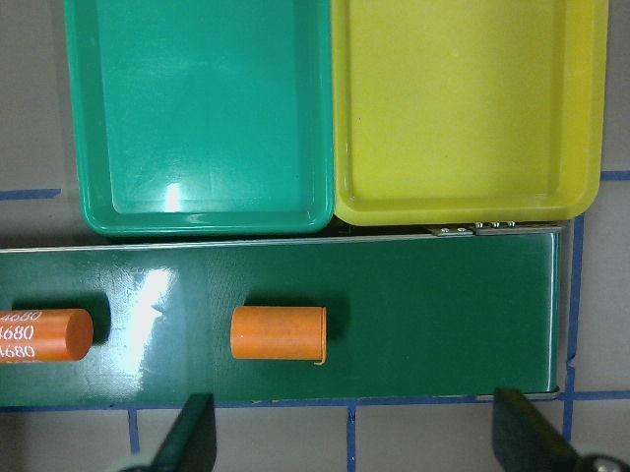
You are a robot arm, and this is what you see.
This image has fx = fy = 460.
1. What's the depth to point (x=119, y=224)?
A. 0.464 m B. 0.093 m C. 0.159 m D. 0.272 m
A. 0.464 m
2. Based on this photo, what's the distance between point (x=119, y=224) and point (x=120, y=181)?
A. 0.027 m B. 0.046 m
B. 0.046 m
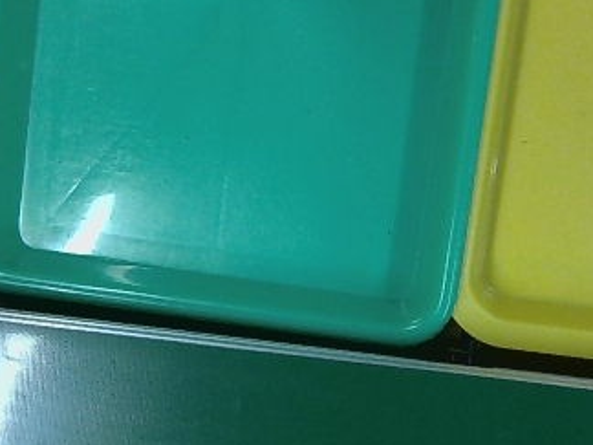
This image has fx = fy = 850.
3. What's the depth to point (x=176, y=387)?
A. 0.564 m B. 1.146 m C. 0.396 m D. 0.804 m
C. 0.396 m
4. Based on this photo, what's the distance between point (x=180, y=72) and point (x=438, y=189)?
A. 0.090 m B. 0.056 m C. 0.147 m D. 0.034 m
C. 0.147 m
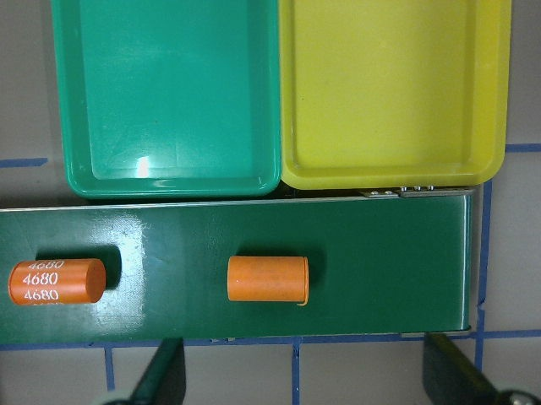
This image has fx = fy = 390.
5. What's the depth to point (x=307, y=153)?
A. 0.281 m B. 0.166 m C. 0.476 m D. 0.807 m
C. 0.476 m
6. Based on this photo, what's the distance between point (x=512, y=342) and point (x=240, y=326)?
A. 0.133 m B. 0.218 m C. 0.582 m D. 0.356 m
D. 0.356 m
